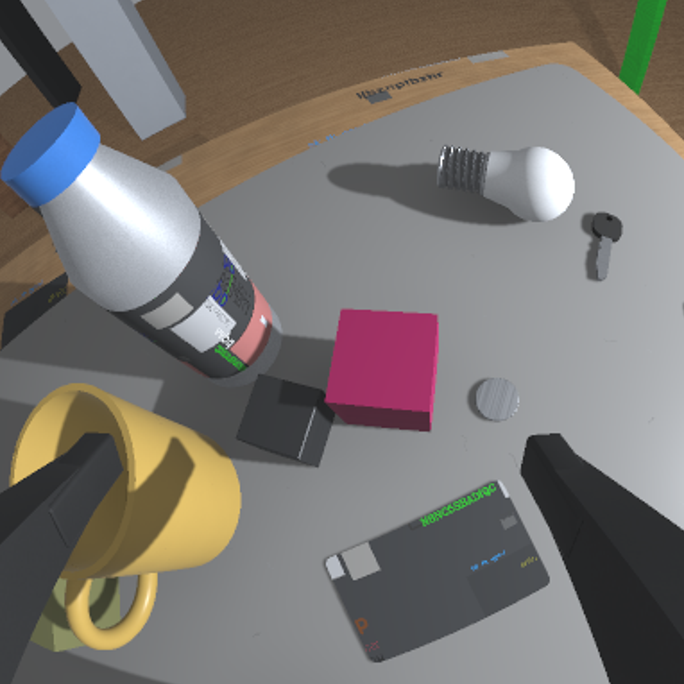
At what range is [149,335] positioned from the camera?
0.156 metres

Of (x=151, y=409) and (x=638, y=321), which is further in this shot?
(x=151, y=409)

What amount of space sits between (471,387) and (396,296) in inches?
2.39

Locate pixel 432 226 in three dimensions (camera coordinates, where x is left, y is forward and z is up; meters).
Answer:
(-0.050, 0.229, 0.065)

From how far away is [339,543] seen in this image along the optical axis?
0.573 feet

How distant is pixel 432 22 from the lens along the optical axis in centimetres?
150.1

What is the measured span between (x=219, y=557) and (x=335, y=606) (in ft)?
0.199

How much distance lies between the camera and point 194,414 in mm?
215

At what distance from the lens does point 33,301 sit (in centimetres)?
28.7

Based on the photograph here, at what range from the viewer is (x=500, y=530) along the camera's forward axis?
161 mm

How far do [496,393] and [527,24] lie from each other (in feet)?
6.647

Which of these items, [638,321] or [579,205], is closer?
[638,321]

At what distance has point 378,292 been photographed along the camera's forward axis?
219 millimetres

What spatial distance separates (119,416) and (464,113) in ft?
0.912

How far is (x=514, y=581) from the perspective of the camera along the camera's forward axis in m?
0.151

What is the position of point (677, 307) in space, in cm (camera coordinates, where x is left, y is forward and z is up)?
(-18.0, 18.0, 2.1)

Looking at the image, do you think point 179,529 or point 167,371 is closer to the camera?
point 179,529
